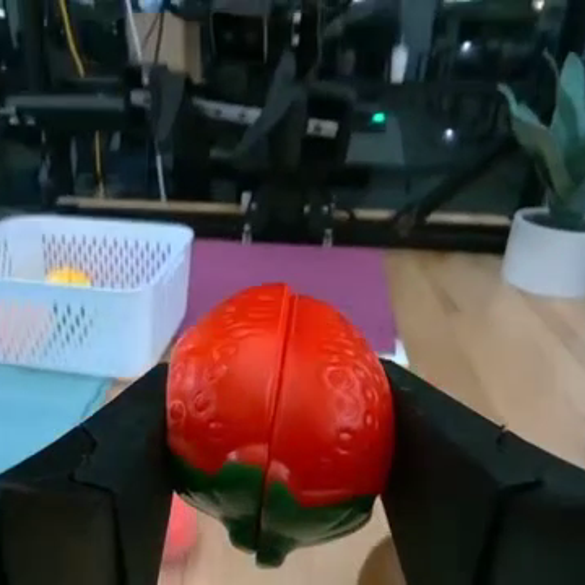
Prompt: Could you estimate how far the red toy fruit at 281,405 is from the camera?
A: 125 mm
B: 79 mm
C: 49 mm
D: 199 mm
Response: B

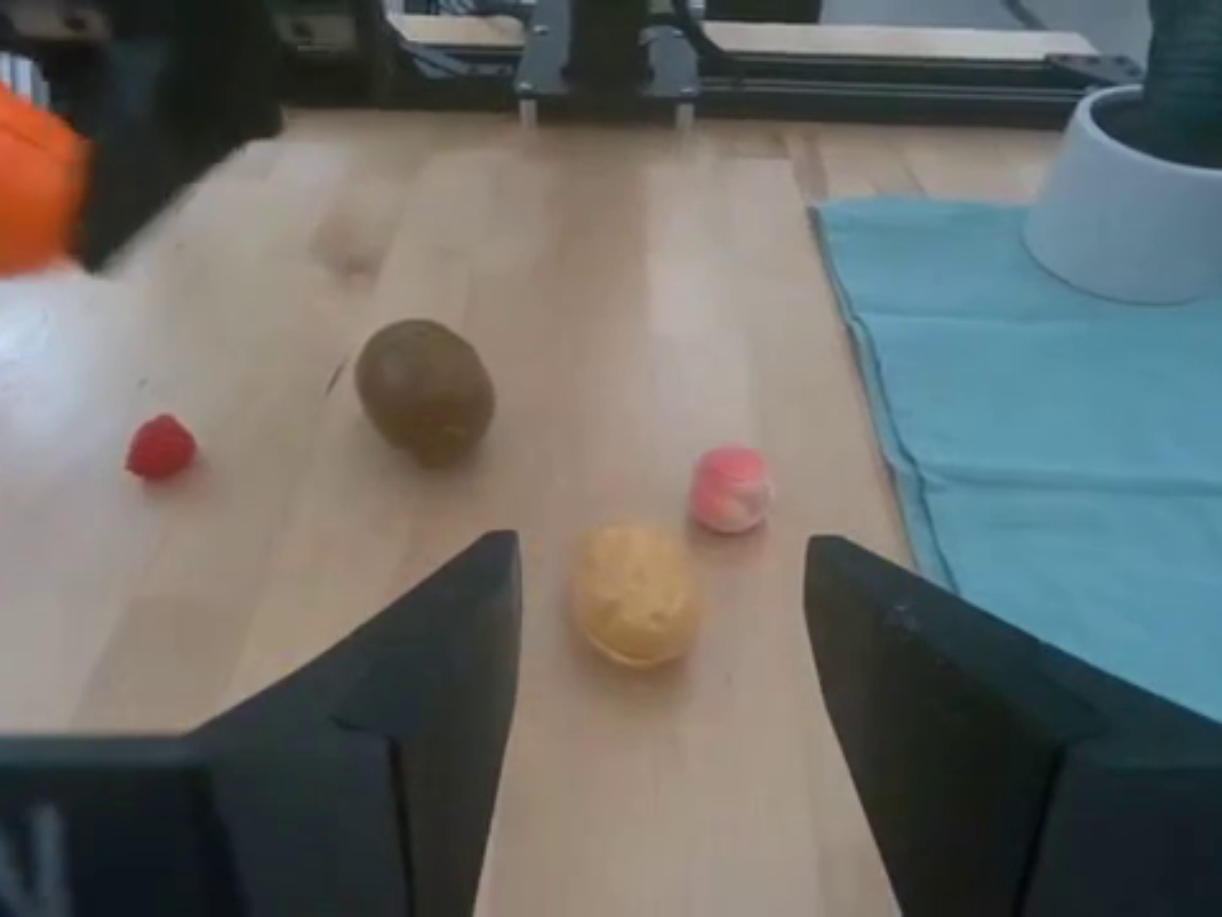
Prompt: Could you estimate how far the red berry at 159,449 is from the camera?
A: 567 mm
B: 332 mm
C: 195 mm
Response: B

